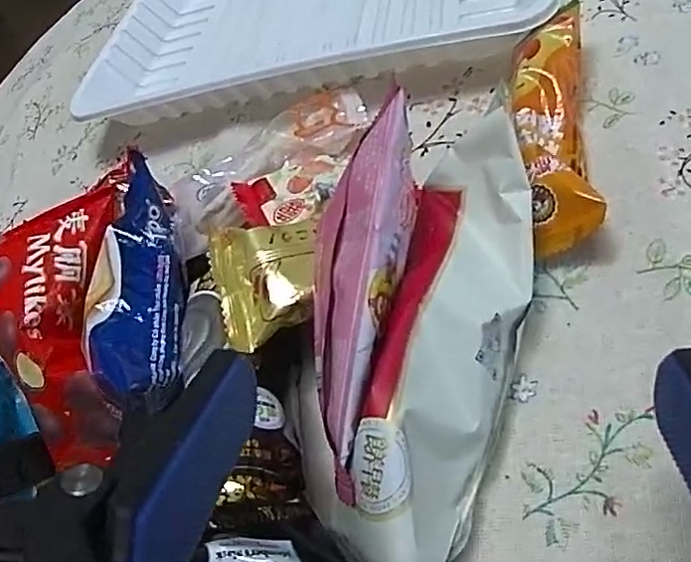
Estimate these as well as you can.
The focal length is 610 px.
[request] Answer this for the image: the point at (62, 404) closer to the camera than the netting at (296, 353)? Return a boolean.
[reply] I don't see the netting anywhere in the frame.
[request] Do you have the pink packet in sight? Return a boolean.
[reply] True
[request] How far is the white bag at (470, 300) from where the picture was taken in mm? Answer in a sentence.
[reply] In camera coordinates, the white bag at (470, 300) has a depth of 174 mm.
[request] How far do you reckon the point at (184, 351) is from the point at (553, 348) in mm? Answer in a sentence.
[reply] The distance from the point at (184, 351) to the point at (553, 348) is 120 mm.
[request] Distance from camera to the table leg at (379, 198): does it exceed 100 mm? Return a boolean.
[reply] I can't spot any table leg.
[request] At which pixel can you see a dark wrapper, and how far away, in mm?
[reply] (260, 529), 154 mm
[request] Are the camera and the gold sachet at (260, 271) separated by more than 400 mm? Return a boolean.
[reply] False
